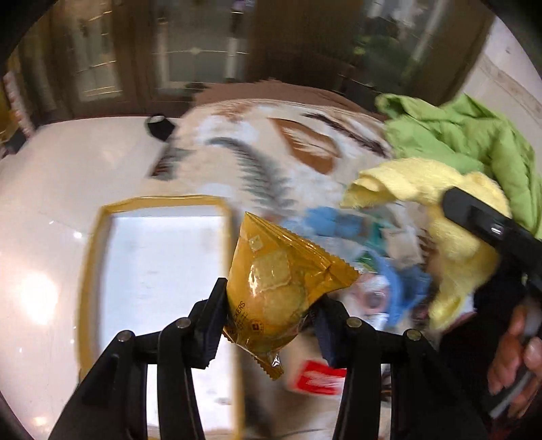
The yellow-rimmed tray @ <163, 203> sits 23.2 centimeters from the camera.
The camera sees the leaf-print blanket @ <264, 146> at a depth of 34.7 centimeters.
Measured in 3D, the distance from the yellow-rimmed tray @ <163, 203> to the spot at <235, 327> is 19.6 centimeters.
